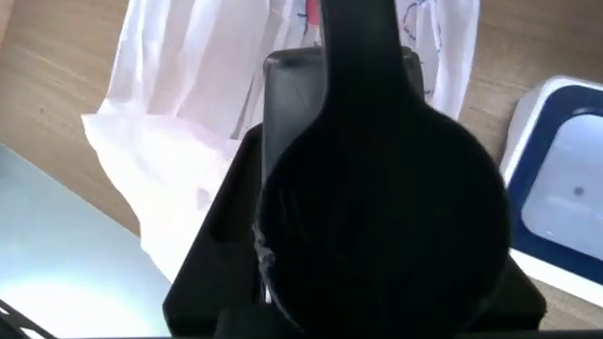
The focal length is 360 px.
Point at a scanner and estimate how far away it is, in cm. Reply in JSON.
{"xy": [587, 181], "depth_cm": 17.6}
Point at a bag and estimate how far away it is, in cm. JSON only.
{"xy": [192, 79], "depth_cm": 30.5}
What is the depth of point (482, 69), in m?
0.257
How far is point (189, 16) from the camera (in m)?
0.283
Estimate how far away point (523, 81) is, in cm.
24.6
